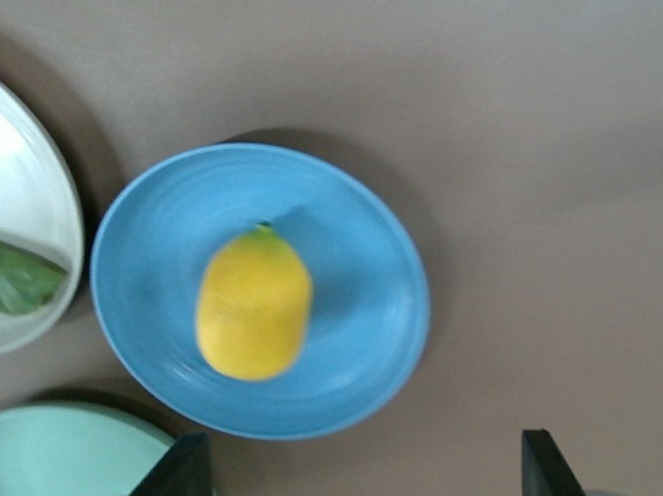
Please work out how wide the lemon is. (in millimetres) Tell me briefly.
Looks like 59 mm.
Could you tell me how long the lemon is in the real world, in millimetres? Tell me briefly.
86 mm end to end.
Let me know the depth of the lemon. (in millimetres) Tell me briefly.
Its depth is about 273 mm.
